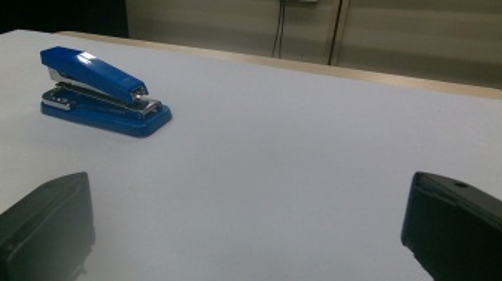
the blue stapler width	0.06 metres
